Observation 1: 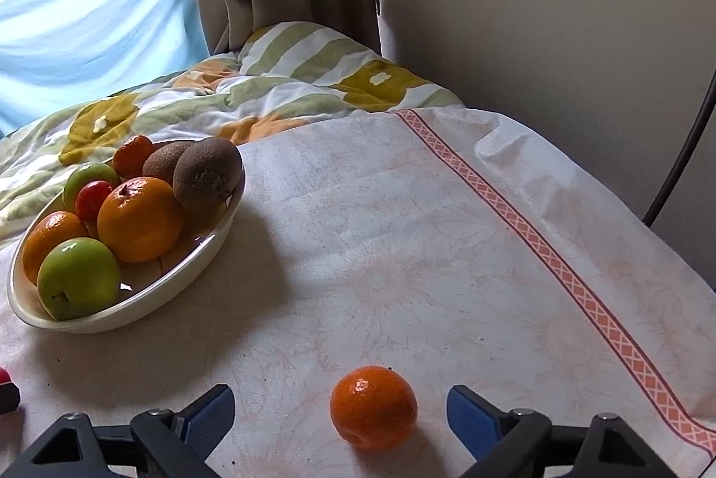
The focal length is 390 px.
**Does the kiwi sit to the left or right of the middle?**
left

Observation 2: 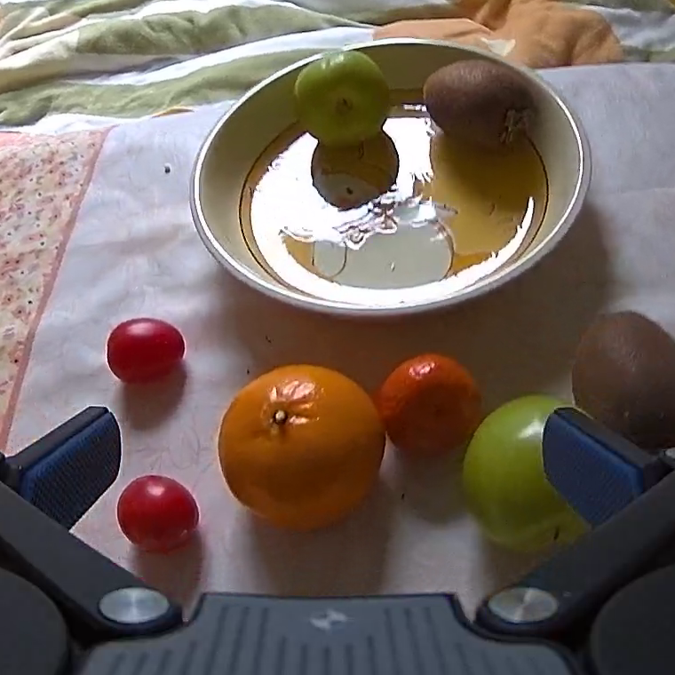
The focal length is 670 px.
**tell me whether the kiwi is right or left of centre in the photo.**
right

